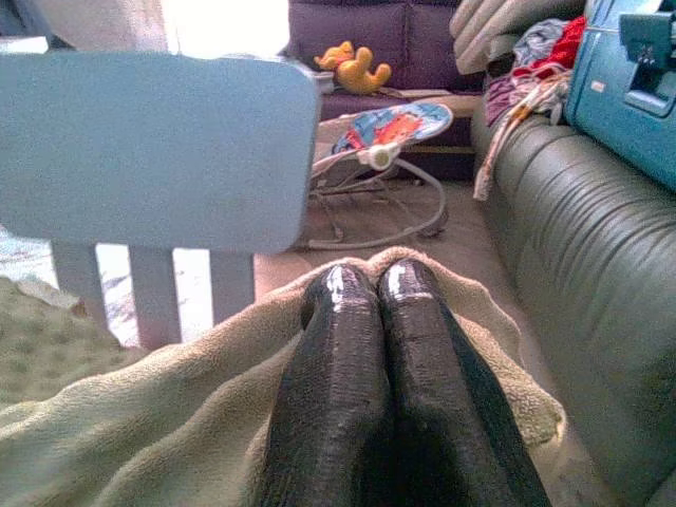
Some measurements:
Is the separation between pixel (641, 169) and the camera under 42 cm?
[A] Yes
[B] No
[B] No
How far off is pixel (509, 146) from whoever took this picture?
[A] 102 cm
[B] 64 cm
[A] 102 cm
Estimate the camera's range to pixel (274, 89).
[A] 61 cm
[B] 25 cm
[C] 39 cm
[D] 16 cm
[C] 39 cm
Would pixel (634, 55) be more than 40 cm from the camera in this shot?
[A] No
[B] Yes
[B] Yes
